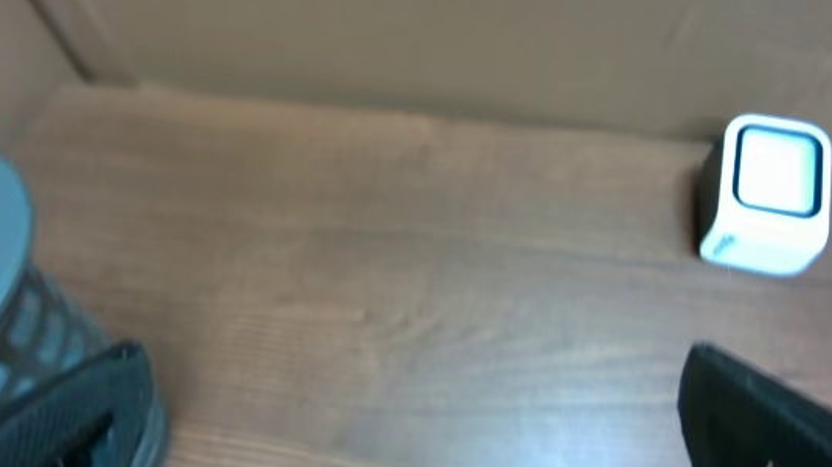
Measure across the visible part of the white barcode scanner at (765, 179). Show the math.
True size ≈ 14.6 cm
Opposite edges: (757, 272), (771, 116)
Apparent size = sqrt((771 - 757)^2 + (272 - 116)^2) = 157 px
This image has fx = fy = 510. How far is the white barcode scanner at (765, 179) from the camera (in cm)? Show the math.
Depth = focal length * true size / apparent size = 510 * 14.6 / 157 = 47.4 cm
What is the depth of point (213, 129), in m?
0.612
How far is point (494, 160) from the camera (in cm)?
56.9
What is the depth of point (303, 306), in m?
0.477
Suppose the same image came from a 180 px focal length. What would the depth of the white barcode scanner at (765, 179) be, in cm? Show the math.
Depth = focal length * true size / apparent size = 180 * 14.6 / 157 = 16.7 cm
